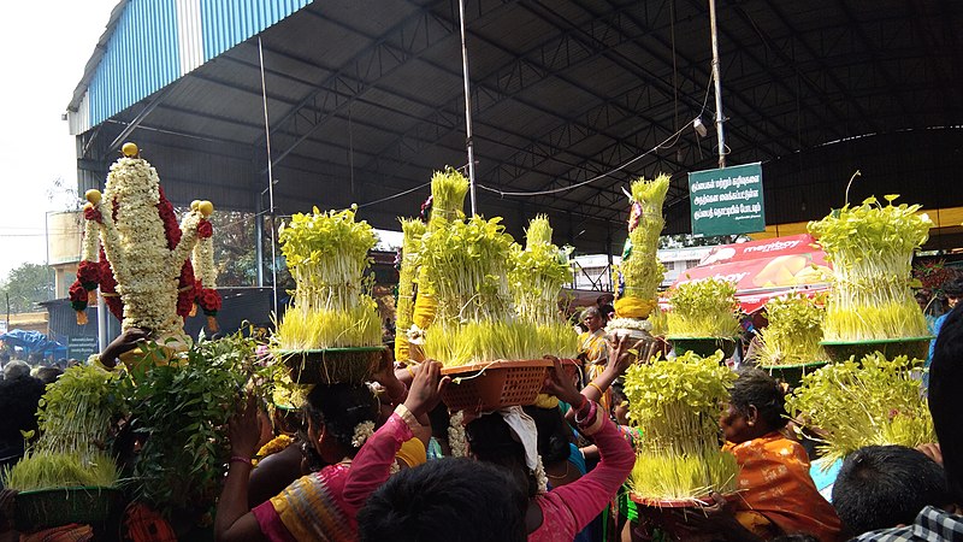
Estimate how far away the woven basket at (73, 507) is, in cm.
233.6
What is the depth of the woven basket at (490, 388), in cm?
223.8
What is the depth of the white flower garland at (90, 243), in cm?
479.7
